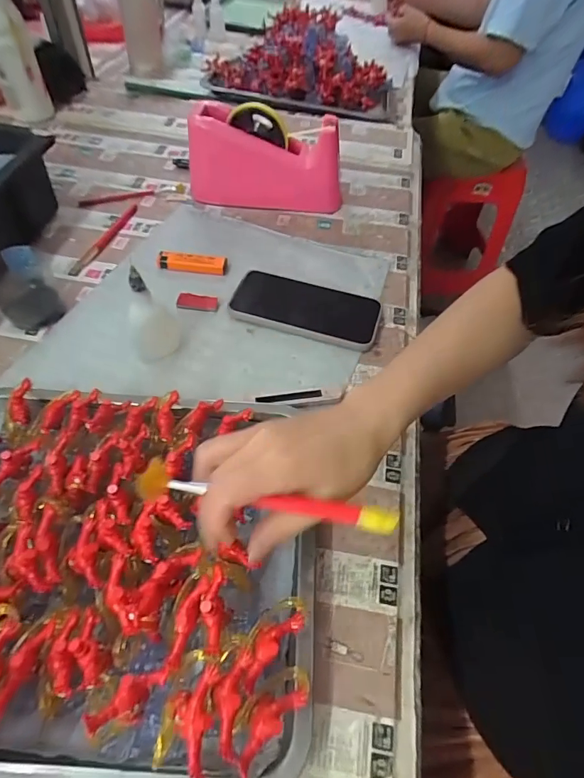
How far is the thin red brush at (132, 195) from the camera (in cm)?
61.9
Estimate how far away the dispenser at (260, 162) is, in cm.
59.1
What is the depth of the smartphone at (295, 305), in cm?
48.6
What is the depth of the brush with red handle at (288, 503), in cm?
24.3
